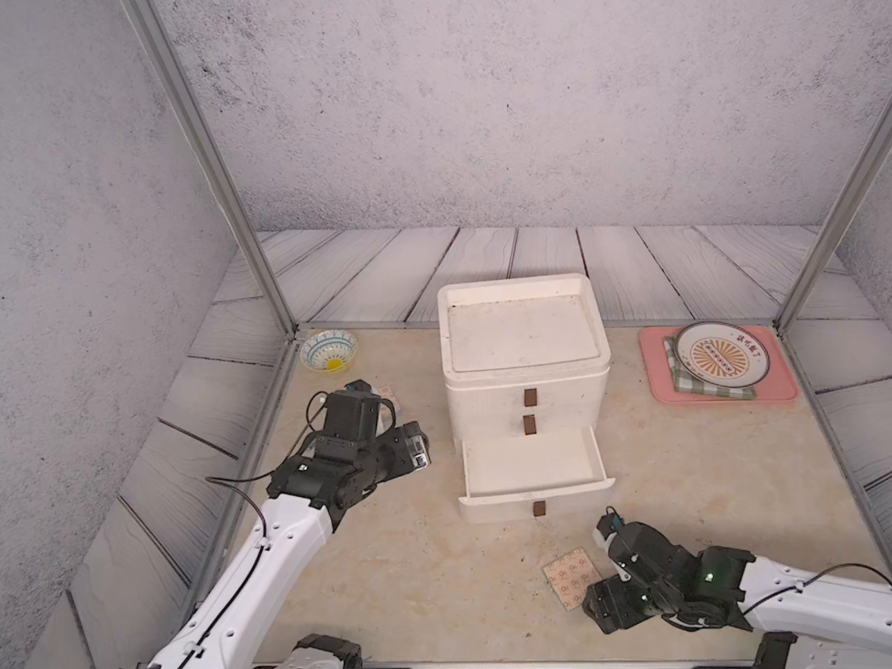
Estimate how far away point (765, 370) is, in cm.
110.9
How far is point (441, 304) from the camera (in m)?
0.902
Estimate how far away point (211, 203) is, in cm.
98.2
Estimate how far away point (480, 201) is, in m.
1.044
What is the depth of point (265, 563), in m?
0.474
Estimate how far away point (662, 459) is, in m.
1.009
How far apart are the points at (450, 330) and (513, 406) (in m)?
0.171
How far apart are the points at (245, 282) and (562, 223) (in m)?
0.692
